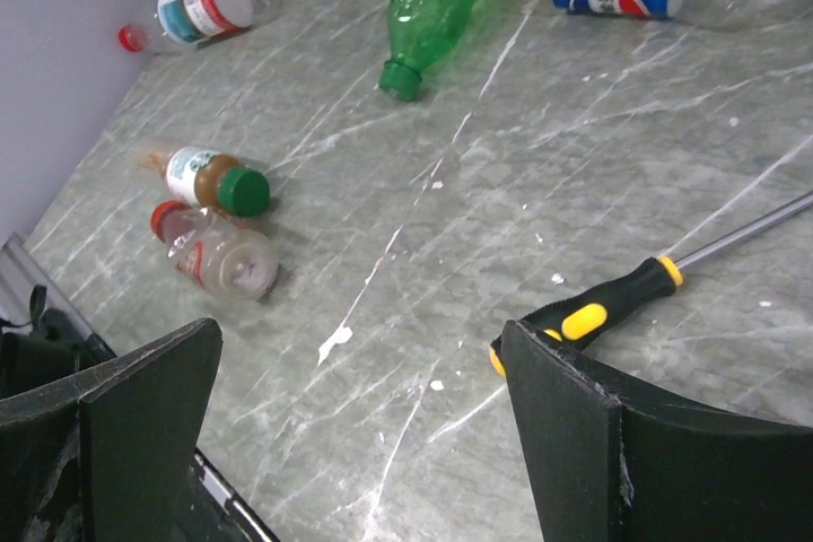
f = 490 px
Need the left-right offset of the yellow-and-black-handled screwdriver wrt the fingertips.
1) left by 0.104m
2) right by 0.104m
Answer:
2
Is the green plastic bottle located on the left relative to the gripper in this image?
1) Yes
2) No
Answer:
2
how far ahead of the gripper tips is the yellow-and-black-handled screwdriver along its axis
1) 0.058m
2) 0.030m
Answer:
1
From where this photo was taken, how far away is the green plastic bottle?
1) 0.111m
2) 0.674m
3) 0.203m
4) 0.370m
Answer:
4
